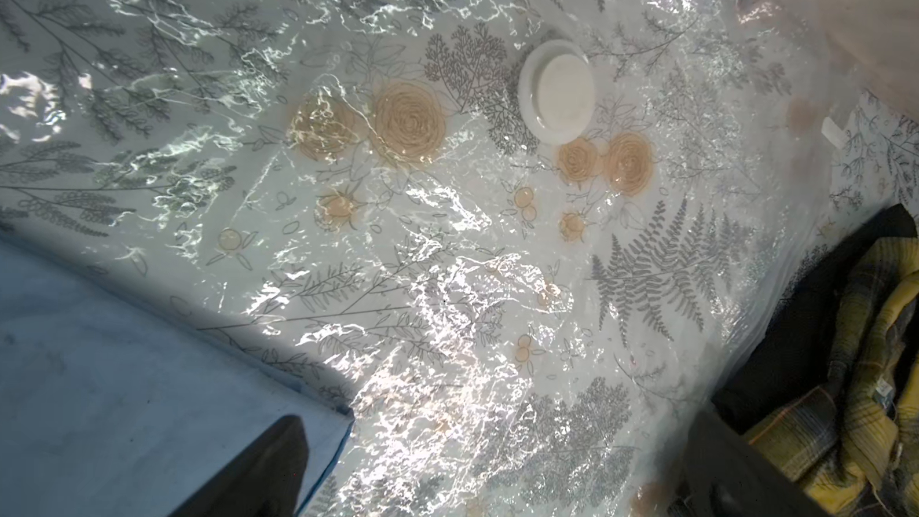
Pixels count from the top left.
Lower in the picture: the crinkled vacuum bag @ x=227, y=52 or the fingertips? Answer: the fingertips
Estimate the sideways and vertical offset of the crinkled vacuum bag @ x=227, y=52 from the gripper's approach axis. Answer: 11.8 cm left and 6.8 cm up
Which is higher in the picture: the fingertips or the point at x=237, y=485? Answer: the fingertips
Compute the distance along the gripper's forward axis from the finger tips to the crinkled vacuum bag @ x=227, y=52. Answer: 12.5 cm
